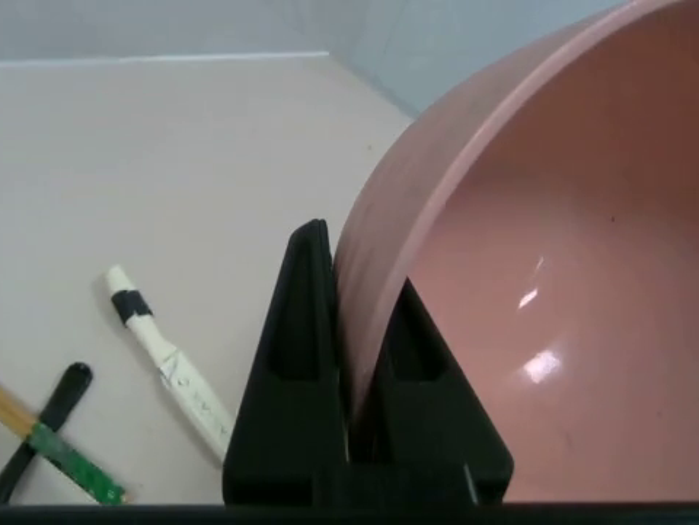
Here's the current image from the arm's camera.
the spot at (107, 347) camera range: 344 millimetres
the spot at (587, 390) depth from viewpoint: 165 millimetres
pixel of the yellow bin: Not found
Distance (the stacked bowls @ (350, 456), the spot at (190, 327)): Not in frame
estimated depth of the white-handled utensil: 342 millimetres
